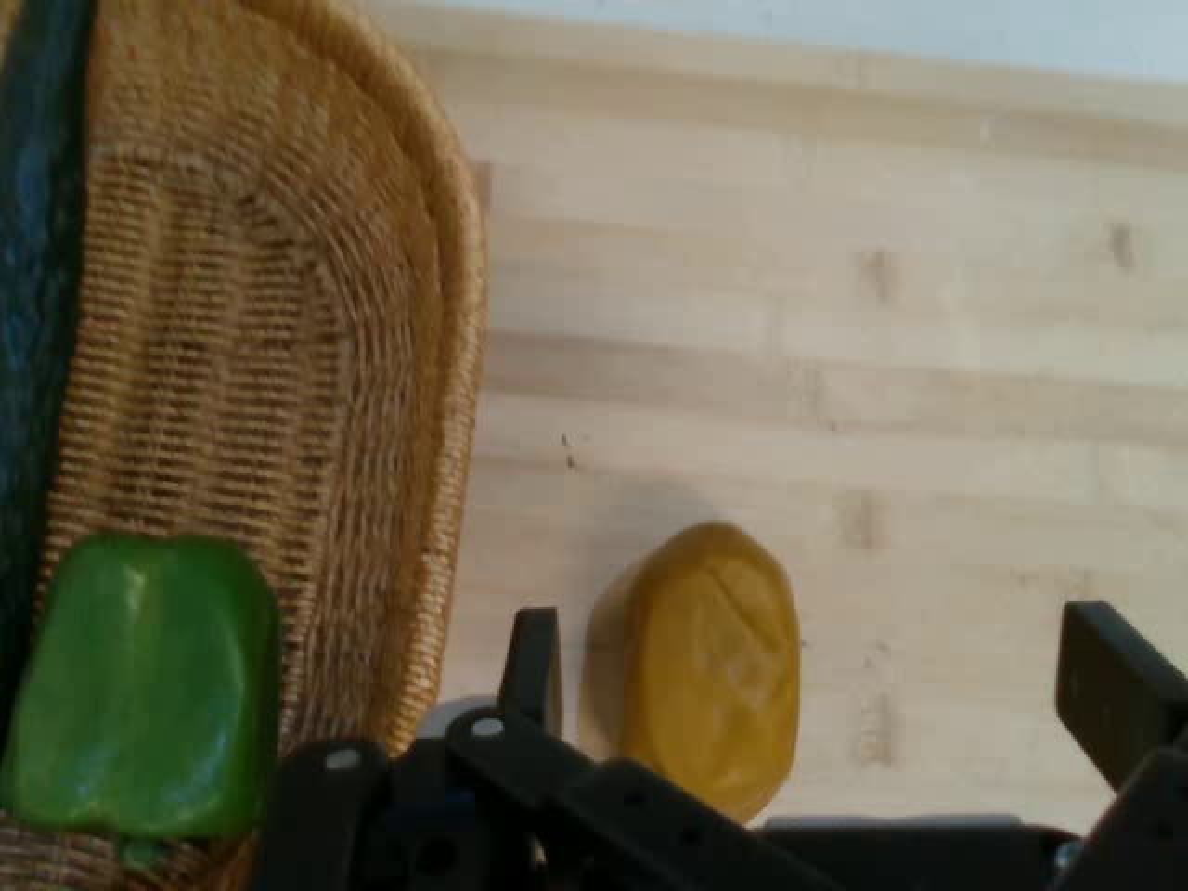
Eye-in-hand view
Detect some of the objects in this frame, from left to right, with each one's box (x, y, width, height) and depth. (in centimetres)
- wicker basket: [0, 0, 484, 891]; 38.1 cm
- green bell pepper: [0, 535, 280, 304]; 28.6 cm
- dark green cucumber: [0, 0, 95, 739]; 33.3 cm
- yellow potato: [622, 523, 178, 299]; 31.0 cm

